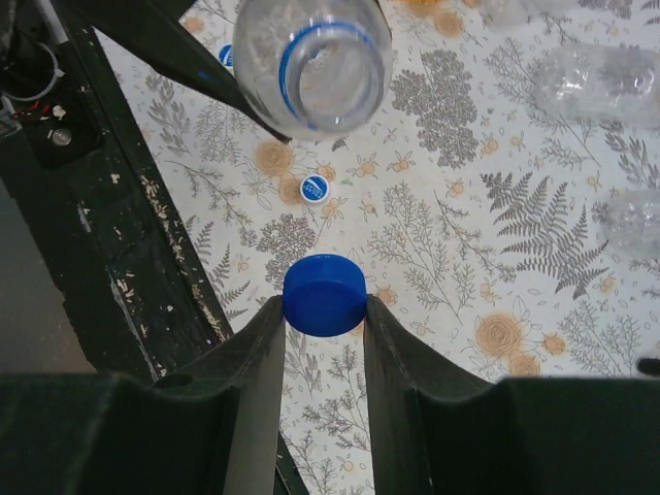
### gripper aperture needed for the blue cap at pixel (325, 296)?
2.8 cm

